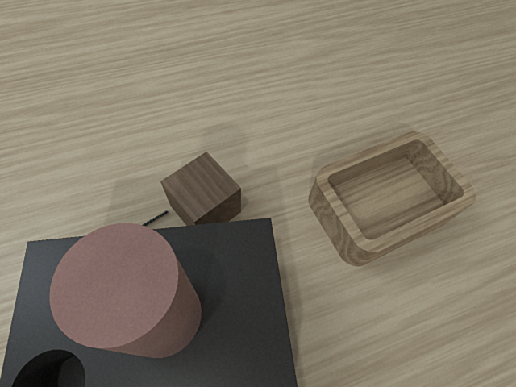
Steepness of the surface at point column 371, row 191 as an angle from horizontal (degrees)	0 degrees
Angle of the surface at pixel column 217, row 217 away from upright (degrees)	0 degrees
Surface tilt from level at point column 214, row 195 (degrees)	0 degrees
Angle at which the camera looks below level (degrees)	62 degrees
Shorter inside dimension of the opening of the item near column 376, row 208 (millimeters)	57 millimeters
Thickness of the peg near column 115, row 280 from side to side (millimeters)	37 millimeters
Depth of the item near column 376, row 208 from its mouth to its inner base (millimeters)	26 millimeters
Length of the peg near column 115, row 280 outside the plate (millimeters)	68 millimeters
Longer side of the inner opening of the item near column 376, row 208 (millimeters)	90 millimeters
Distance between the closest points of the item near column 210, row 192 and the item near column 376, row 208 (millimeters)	56 millimeters
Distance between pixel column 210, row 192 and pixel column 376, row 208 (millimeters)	133 millimeters
